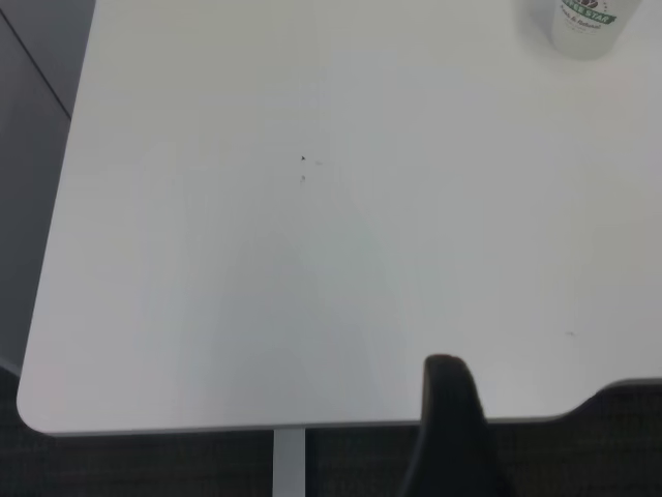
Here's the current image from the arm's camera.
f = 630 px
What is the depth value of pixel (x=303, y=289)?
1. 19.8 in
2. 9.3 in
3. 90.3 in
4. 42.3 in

1. 19.8 in

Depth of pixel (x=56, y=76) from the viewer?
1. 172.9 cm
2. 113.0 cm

2. 113.0 cm

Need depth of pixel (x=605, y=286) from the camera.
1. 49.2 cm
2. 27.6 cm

1. 49.2 cm

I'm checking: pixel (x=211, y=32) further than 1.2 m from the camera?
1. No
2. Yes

1. No

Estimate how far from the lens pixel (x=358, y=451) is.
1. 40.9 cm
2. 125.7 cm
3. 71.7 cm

2. 125.7 cm

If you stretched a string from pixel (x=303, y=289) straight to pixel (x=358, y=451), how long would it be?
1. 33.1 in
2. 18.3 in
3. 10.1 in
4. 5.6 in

1. 33.1 in

